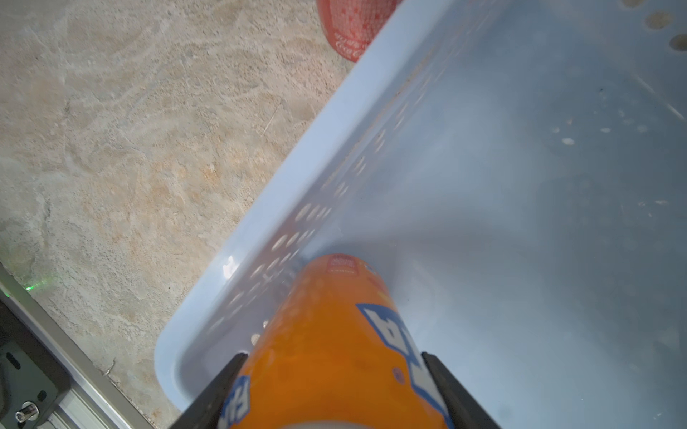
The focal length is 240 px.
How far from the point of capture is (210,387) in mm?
72

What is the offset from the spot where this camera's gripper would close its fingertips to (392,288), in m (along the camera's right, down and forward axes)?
(0.038, -0.013, 0.062)

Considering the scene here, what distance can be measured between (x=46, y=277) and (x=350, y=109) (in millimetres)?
282

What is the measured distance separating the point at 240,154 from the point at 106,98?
0.110m

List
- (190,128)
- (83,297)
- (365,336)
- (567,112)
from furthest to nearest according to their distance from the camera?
(83,297), (190,128), (567,112), (365,336)

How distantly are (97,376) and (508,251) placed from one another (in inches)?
12.85

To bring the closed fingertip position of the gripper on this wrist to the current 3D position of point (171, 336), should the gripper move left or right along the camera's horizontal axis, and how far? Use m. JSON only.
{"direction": "left", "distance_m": 0.060}

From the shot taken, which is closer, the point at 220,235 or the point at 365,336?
the point at 365,336

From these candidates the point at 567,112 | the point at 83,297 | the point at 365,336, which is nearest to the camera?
the point at 365,336

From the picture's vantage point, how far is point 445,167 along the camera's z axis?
0.481 ft

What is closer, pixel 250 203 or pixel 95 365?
pixel 250 203

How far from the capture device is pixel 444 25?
72mm

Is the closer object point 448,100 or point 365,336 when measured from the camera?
point 365,336

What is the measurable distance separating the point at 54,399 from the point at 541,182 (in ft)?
1.268

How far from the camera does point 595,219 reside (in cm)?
13.9

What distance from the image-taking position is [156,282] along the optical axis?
0.607 ft

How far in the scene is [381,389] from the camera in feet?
0.186

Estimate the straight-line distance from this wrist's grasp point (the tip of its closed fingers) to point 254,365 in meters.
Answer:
0.039

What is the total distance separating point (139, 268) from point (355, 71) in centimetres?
20.7

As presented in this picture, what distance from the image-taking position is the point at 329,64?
0.501ft

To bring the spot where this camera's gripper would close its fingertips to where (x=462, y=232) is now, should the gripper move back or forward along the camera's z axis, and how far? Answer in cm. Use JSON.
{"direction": "forward", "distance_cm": 5.4}

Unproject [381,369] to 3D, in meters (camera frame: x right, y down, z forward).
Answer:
(0.012, 0.034, 0.062)

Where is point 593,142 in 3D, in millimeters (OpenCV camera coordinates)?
(146, -45, 135)

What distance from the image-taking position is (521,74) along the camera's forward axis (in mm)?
136

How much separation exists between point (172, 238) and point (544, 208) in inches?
9.75

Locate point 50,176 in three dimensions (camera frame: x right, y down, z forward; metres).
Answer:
(-0.222, -0.038, 0.189)

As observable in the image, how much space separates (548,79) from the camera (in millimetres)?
134
